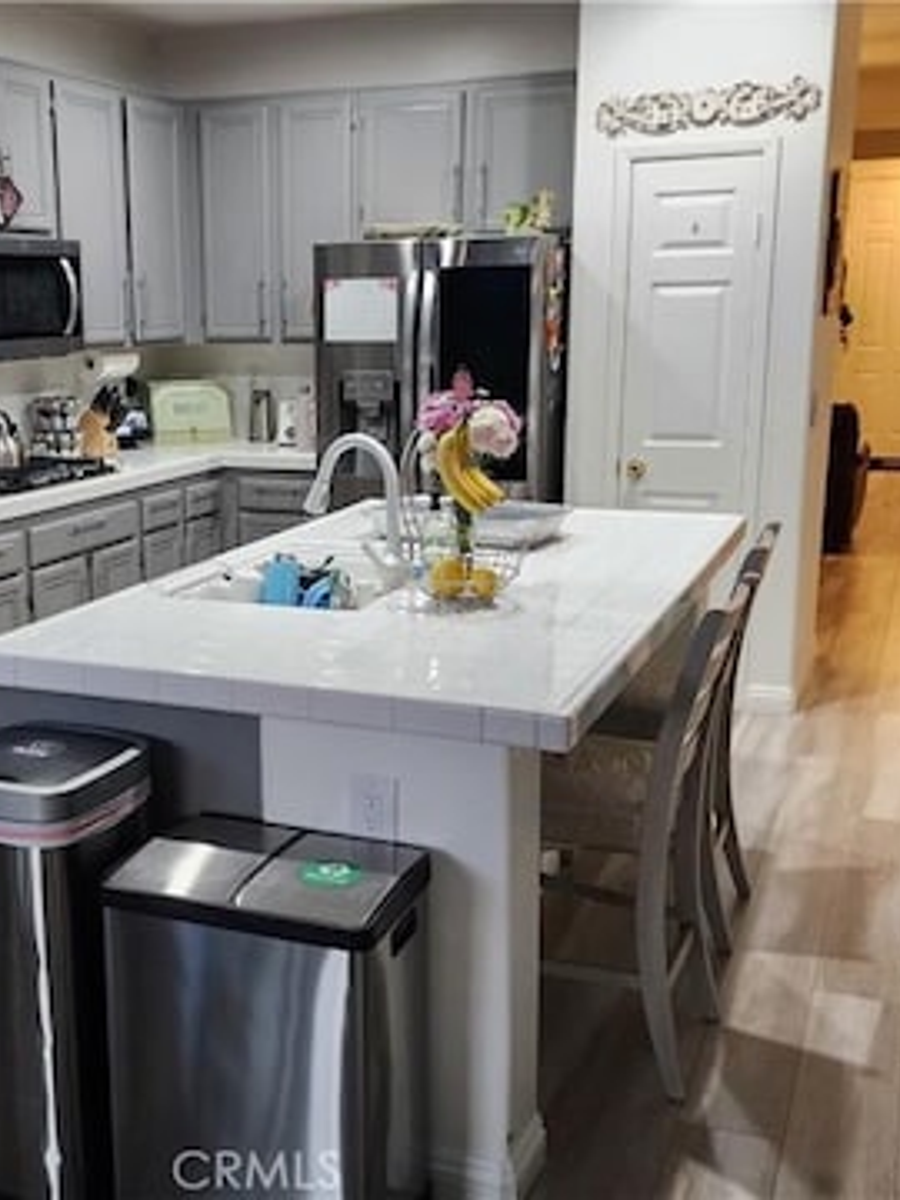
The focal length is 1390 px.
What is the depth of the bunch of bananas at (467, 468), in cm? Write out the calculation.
Edges: (443, 434), (486, 512)
Real size ≈ 17.0 cm
Size in pixels = √((486 - 443)² + (512 - 434)²) = 89 px
Distance from the camera = focal length × real size / size in pixels = 1390 × 17.0 / 89 = 265.5 cm
